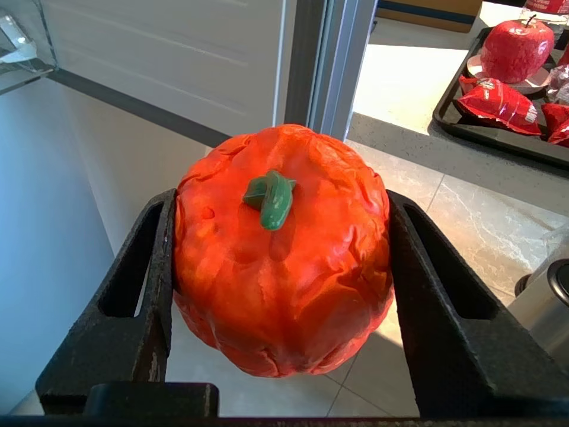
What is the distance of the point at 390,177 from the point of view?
70.40 inches

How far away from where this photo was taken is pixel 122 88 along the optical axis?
18.70 inches

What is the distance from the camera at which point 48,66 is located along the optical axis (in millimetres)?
516

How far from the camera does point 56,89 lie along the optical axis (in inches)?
27.02

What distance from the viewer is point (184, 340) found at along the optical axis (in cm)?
112.8

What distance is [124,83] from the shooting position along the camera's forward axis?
0.467m

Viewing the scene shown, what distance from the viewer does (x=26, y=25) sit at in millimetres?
486
